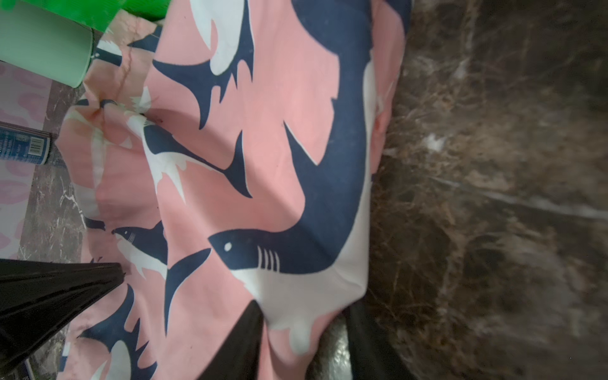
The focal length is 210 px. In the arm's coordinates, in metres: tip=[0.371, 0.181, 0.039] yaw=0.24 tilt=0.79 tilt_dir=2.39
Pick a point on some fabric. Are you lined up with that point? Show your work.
Fabric: pixel (222, 186)
Where the gripper would land, going straight down: (303, 312)
Error right in the picture ≈ -0.051 m
Error up in the picture ≈ 0.057 m
Picture right, in the arm's axes = (cos(yaw), sin(yaw)) = (cos(0.24), sin(0.24)) = (0.971, 0.238)
Picture up, in the arm's axes = (-sin(yaw), cos(yaw)) = (-0.238, 0.971)
Move = error right × picture right + error up × picture up = -0.051 × (0.971, 0.238) + 0.057 × (-0.238, 0.971) = (-0.063, 0.043) m
Goal = tip + move = (0.371, 0.181) + (-0.063, 0.043) = (0.308, 0.224) m
Length of the move = √((-0.063)² + 0.043²) = 0.076 m
Lined up (within 0.02 m)? 0.076 ≥ 0.02, so no
